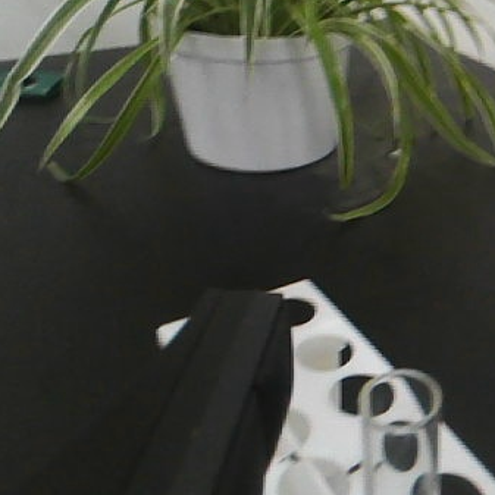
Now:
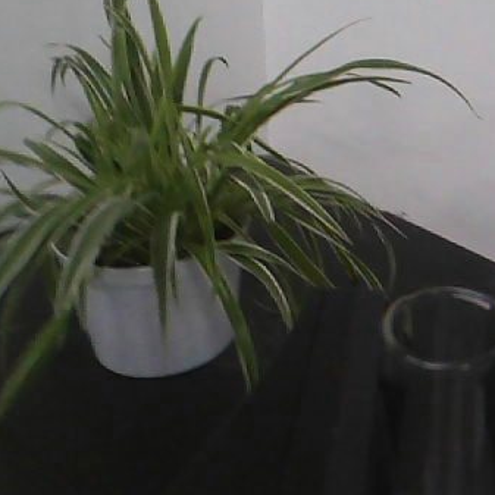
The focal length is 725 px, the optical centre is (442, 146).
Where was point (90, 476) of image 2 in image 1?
[165, 244]
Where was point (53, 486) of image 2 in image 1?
[125, 248]
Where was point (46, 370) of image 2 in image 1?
[136, 155]
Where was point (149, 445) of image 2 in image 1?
[231, 228]
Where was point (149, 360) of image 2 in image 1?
[241, 153]
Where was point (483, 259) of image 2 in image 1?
out of view
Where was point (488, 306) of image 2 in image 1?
on the gripper
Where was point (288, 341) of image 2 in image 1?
on the gripper
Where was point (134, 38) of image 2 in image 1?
out of view
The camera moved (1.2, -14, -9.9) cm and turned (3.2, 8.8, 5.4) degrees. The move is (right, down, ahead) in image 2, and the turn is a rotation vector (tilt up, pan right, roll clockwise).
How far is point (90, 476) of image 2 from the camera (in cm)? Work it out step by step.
Same point in image 1: (165, 244)
Lens distortion: small
Corrected for the turn = (165, 244) rotated by (-3.2, -8.8, -5.4) degrees = (38, 328)
Parallax in y = 328 - 476 = -148 px
Pixels from centre = 328 - 146 = 182 px
Depth = (focal length * move down - pixels from centre * move ahead) / parallax = (725 * (-14) - 182 * (-9.9)) / (-148) = (-10150 - (-1801.8)) / (-148) = -8348.2 / (-148) = 56.4 cm
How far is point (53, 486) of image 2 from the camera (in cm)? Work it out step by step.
Same point in image 1: (125, 248)
Lens distortion: small
Corrected for the turn = (125, 248) rotated by (-3.2, -8.8, -5.4) degrees = (-8, 338)
Parallax in y = 338 - 486 = -148 px
Pixels from centre = 338 - 146 = 192 px
Depth = (focal length * move down - pixels from centre * move ahead) / parallax = (725 * (-14) - 192 * (-9.9)) / (-148) = (-10150 - (-1900.8)) / (-148) = -8249.2 / (-148) = 55.7 cm
